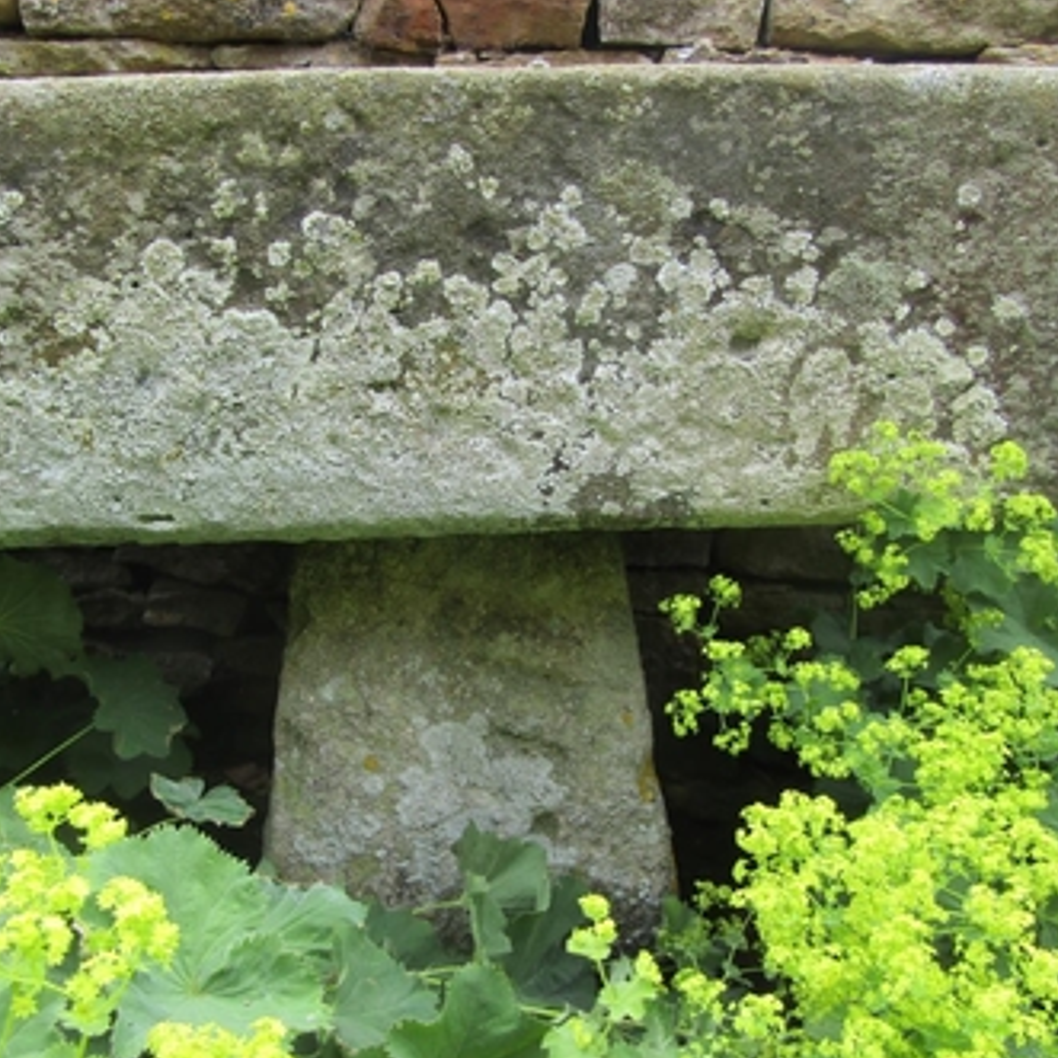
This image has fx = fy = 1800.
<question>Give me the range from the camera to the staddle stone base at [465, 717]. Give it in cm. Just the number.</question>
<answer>119.9</answer>
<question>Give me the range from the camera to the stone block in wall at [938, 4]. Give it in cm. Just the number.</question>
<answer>143.5</answer>
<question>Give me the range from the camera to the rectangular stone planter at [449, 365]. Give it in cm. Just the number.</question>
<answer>106.0</answer>
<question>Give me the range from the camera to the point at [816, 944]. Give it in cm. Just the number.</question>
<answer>89.8</answer>
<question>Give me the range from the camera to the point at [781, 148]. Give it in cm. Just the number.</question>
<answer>105.4</answer>
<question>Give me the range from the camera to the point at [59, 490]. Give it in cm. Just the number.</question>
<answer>107.5</answer>
